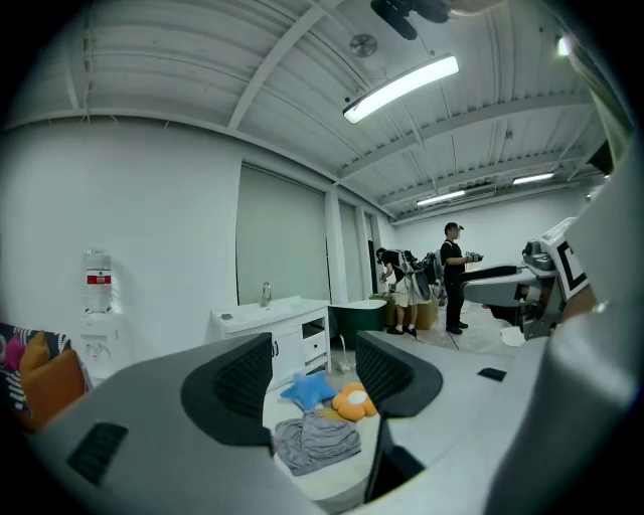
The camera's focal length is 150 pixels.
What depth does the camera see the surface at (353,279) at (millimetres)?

Roughly 2908 millimetres.

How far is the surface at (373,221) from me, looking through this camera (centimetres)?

Roughly 373.2 centimetres.

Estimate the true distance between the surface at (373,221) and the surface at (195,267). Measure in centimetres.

Roughly 374.2 centimetres.

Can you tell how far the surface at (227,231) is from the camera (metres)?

Roughly 1.334 metres.

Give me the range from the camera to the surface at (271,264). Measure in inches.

Roughly 68.2 inches.

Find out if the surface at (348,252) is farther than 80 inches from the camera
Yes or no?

Yes.

